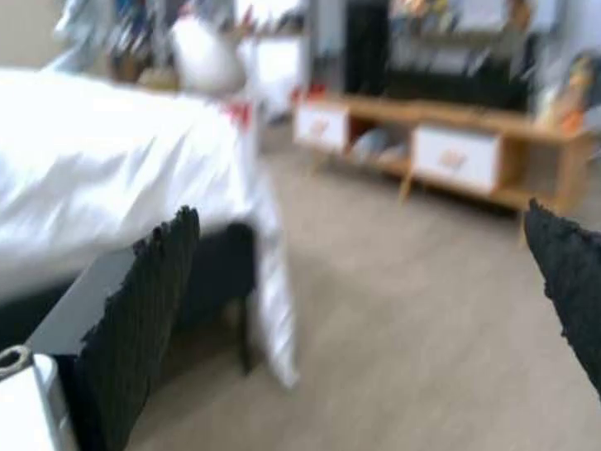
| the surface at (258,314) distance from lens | 104 centimeters |
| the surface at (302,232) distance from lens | 186 centimeters |
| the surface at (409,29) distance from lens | 321 centimeters |
